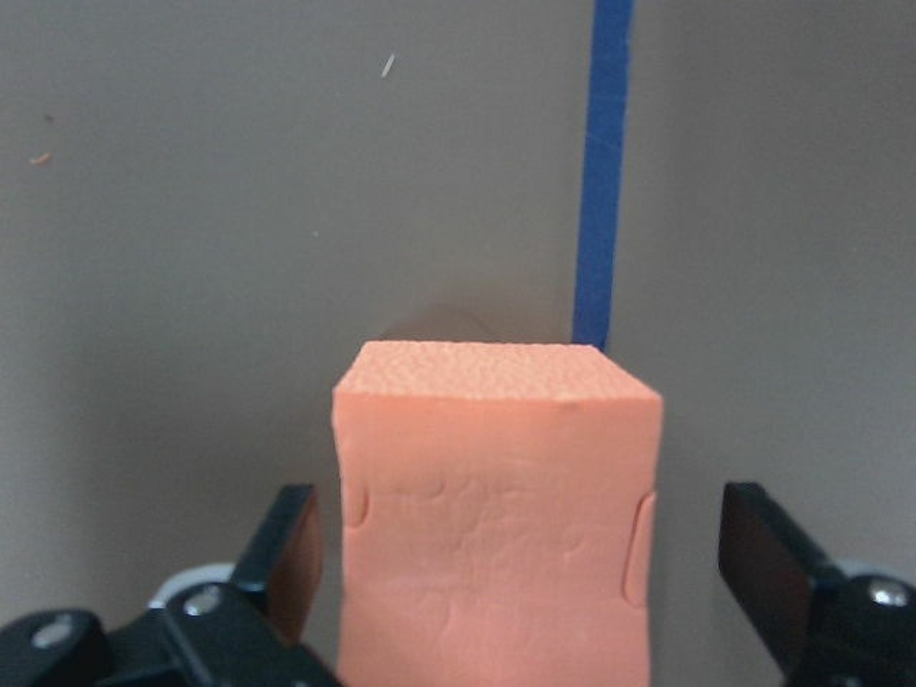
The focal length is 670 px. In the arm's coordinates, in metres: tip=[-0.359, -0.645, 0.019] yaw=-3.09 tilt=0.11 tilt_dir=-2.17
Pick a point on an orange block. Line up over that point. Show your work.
Orange block: pixel (497, 461)
Spot straight below the gripper: (517, 503)
Gap right in the image: about -0.009 m
Gap up in the image: about 0.022 m
Image right, in the arm's axes = (cos(yaw), sin(yaw)) = (cos(-3.09), sin(-3.09)) = (-0.999, -0.052)
Image up, in the arm's axes = (-sin(yaw), cos(yaw)) = (0.052, -0.999)
Move = gap right * image right + gap up * image up = -0.009 * (-0.999, -0.052) + 0.022 * (0.052, -0.999) = (0.010, -0.022) m
New position = tip + move = (-0.359, -0.645) + (0.010, -0.022) = (-0.349, -0.667) m
Length of the move = sqrt(0.010^2 + (-0.022)^2) = 0.024 m
Lined up before the move (within 0.02 m)? 0.024 >= 0.02, so no
